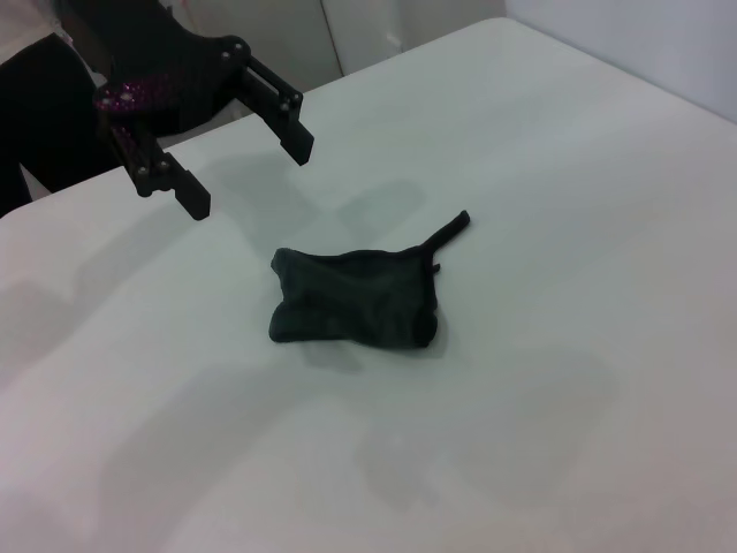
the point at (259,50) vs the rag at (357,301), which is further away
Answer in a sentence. The point at (259,50) is further away.
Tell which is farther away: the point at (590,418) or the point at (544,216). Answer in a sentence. It would be the point at (544,216).
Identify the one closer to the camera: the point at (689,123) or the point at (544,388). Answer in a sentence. The point at (544,388) is nearer.
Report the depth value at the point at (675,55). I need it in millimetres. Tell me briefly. Looks like 566 millimetres.
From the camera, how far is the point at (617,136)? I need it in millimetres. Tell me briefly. 561 millimetres from the camera.
